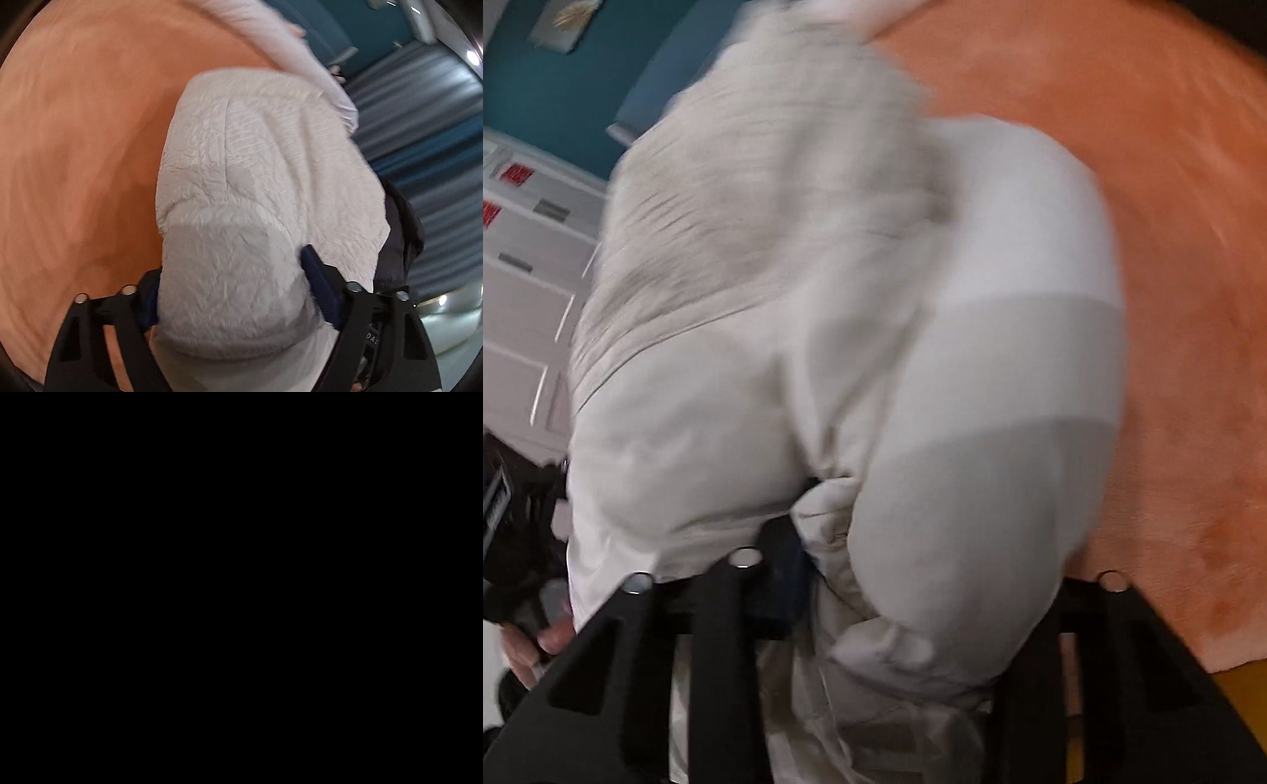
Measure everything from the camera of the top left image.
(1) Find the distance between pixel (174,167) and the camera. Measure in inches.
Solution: approx. 4.7 inches
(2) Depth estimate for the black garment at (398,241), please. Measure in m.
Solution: approx. 0.451 meters
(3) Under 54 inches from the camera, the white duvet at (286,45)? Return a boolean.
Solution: true
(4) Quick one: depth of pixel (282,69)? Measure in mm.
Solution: approx. 675 millimeters
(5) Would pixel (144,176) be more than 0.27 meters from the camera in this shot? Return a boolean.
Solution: false
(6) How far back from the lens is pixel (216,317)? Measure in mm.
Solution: approx. 73 millimeters
